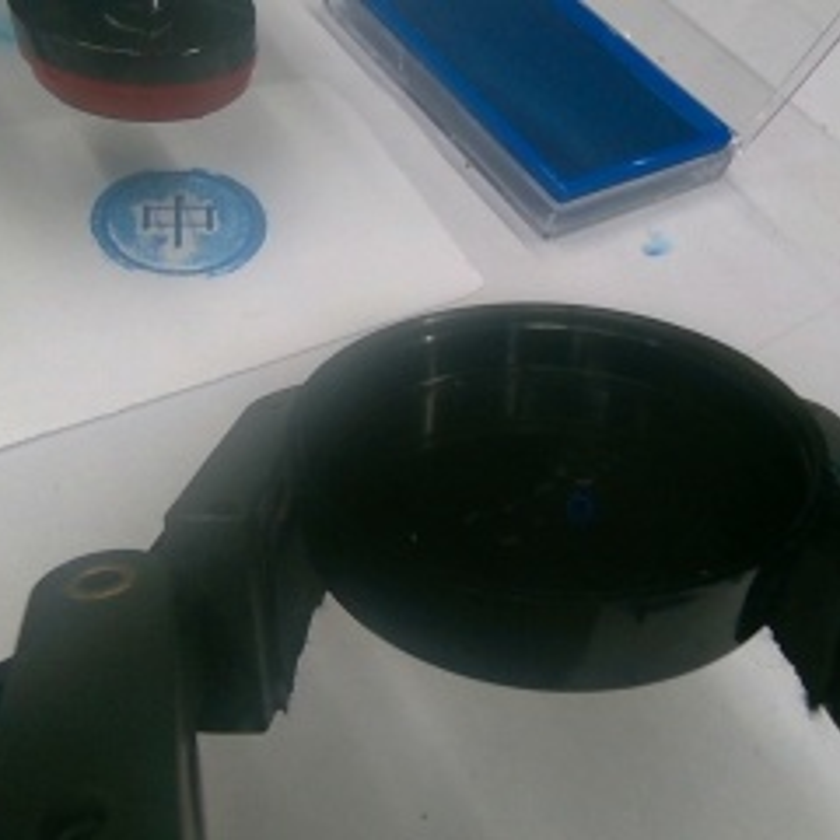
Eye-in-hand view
Operator: Is the round blue imprint at (176,218) too wide to fit in a gripper that opens to 3cm?
Robot: yes
Operator: Which way must the round blue imprint at (176,218) move to reach the ink pad box at (596,96), left or right?
Robot: right
